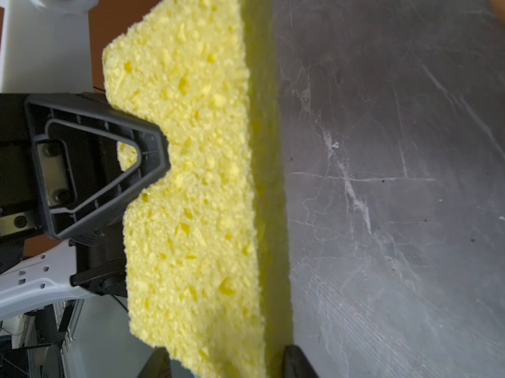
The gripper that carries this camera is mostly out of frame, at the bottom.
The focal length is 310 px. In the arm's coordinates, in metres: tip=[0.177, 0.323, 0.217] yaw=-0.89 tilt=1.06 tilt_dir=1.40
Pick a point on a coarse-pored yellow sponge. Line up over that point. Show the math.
Coarse-pored yellow sponge: at (188, 68)
Spot straight below the gripper: (234, 359)
Error right in the picture ≈ 0.006 m, after correcting for the viewing angle (in raw pixels, the point is left of the landing spot)
Error up in the picture ≈ 0.085 m
Picture right, in the arm's axes = (cos(yaw), sin(yaw)) = (cos(-0.89), sin(-0.89)) = (0.629, -0.777)
Picture up, in the arm's axes = (-sin(yaw), cos(yaw)) = (0.777, 0.629)
Move = error right × picture right + error up × picture up = 0.006 × (0.629, -0.777) + 0.085 × (0.777, 0.629) = (0.070, 0.049) m
New position = tip + move = (0.177, 0.323) + (0.070, 0.049) = (0.247, 0.372) m
Length of the move = √(0.070² + 0.049²) = 0.085 m
Lined up before the move (within 0.02 m)? 0.085 ≥ 0.02, so no
